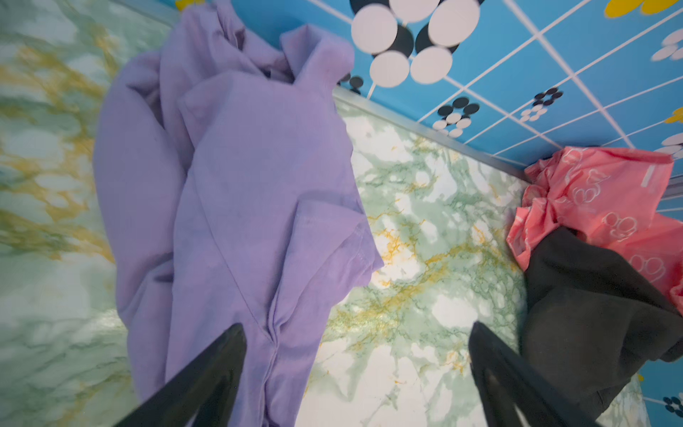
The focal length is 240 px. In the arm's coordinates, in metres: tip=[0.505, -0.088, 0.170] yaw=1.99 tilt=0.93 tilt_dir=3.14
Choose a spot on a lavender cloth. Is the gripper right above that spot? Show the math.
Lavender cloth: at (236, 221)
Where the gripper would land: (285, 316)
Gap right in the image ≈ -0.045 m
Gap up in the image ≈ 0.064 m
Image right, in the arm's axes = (cos(yaw), sin(yaw)) = (cos(1.99), sin(1.99)) = (-0.407, 0.913)
Image up, in the arm's axes = (-sin(yaw), cos(yaw)) = (-0.913, -0.407)
Move = gap right * image right + gap up * image up = -0.045 * (-0.407, 0.913) + 0.064 * (-0.913, -0.407) = (-0.040, -0.067) m
Goal = tip + move = (0.505, -0.088) + (-0.040, -0.067) = (0.465, -0.155) m
Distance to move = sqrt((-0.040)^2 + (-0.067)^2) = 0.078 m
Lined up (within 0.02 m)? 0.078 >= 0.02, so no
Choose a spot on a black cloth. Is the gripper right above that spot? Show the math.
Black cloth: at (601, 323)
Where the gripper would land: (285, 316)
Gap right in the image ≈ 0.440 m
Gap up in the image ≈ -0.028 m
Image right, in the arm's axes = (cos(yaw), sin(yaw)) = (cos(1.99), sin(1.99)) = (-0.407, 0.913)
Image up, in the arm's axes = (-sin(yaw), cos(yaw)) = (-0.913, -0.407)
Move = gap right * image right + gap up * image up = 0.440 * (-0.407, 0.913) + (-0.028) * (-0.913, -0.407) = (-0.154, 0.413) m
Goal = tip + move = (0.505, -0.088) + (-0.154, 0.413) = (0.351, 0.325) m
Distance to move = sqrt((-0.154)^2 + 0.413^2) = 0.441 m
Lined up (within 0.02 m)? 0.441 >= 0.02, so no
